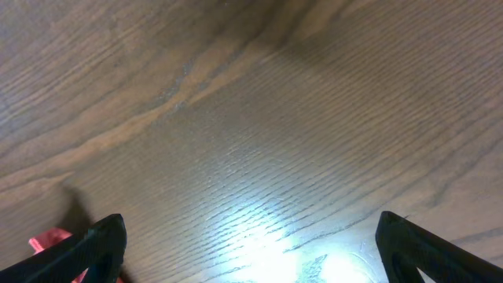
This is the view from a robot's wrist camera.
Operator: From the wrist camera, does the red cloth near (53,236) show up left or right of the gripper?
Robot: left
Operator: Along the gripper's forward direction, how far do the fingertips have left to the red cloth (m)?
Robot: 0.124
Operator: How much higher or lower than the tool line is the red cloth, as seen by the wrist camera (m)? Count down as positive.
Robot: +0.129
